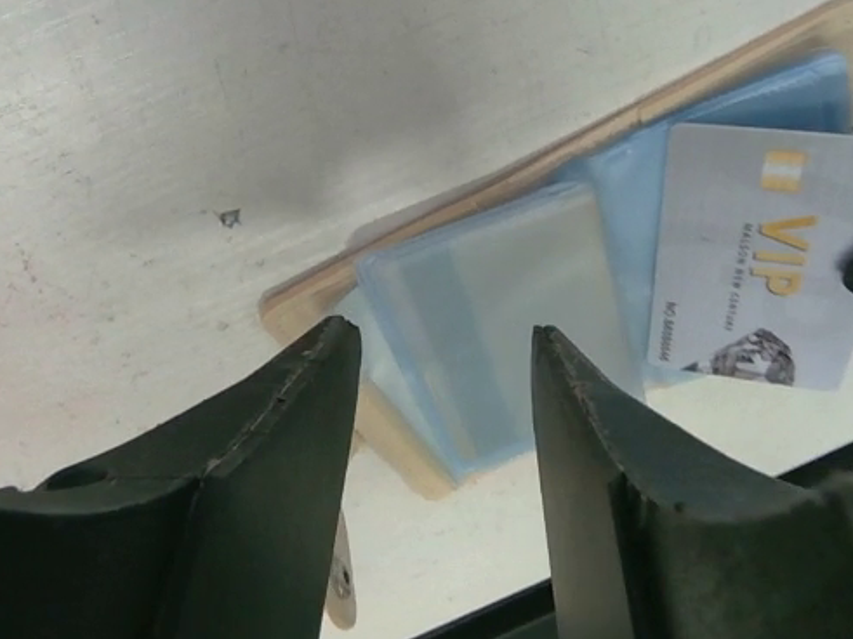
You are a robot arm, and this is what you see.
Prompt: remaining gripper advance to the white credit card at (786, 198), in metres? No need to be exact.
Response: Approx. 0.04 metres.

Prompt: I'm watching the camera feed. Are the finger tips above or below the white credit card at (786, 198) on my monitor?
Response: Below.

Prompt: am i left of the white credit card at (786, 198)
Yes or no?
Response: Yes.

